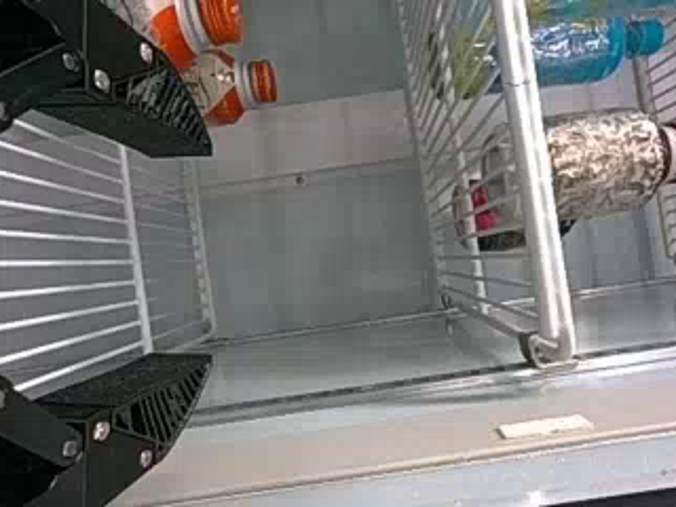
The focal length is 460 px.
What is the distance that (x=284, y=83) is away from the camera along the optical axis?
57.2cm

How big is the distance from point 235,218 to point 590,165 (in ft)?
1.37

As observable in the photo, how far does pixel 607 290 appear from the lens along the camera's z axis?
1.646 feet

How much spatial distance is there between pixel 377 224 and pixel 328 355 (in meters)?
0.22

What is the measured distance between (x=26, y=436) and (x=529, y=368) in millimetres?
225

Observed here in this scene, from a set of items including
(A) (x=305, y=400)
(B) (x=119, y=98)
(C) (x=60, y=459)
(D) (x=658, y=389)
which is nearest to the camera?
(C) (x=60, y=459)

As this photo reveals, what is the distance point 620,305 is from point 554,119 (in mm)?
224

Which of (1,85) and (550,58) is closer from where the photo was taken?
(1,85)

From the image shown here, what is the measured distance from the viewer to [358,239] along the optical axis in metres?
0.56

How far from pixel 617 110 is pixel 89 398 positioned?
30.1 cm

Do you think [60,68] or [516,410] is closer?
[60,68]

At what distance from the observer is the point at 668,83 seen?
0.52 metres

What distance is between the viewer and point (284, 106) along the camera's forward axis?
562 mm

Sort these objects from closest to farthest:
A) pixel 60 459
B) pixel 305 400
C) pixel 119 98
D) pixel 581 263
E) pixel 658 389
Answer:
1. pixel 60 459
2. pixel 119 98
3. pixel 658 389
4. pixel 305 400
5. pixel 581 263

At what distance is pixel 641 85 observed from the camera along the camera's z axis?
526 millimetres

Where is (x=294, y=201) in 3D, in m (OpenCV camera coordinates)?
(-0.052, -0.064, 0.568)

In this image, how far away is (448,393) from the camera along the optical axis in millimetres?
240

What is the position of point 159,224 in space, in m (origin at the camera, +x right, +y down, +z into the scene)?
(-0.213, -0.034, 0.563)

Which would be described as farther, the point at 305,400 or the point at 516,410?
the point at 305,400

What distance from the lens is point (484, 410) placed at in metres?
0.20

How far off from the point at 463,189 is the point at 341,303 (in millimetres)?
240

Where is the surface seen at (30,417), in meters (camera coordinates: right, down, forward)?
(-0.061, 0.033, 0.096)

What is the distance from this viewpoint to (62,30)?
0.12 metres
